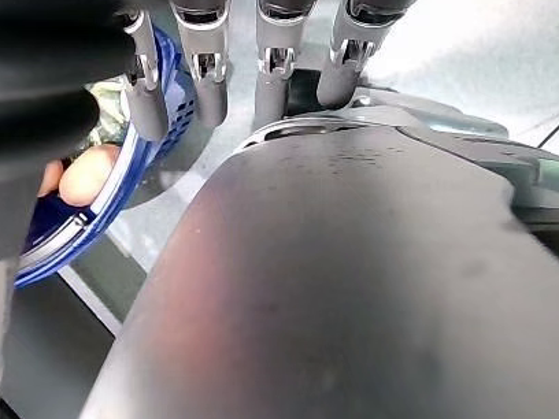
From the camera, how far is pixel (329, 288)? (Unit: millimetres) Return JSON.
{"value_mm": 77}
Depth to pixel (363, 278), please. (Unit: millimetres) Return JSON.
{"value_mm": 79}
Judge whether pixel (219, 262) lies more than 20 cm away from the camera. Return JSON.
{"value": false}
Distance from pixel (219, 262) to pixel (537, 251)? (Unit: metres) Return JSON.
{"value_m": 0.060}
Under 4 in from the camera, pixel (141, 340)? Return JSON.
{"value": true}
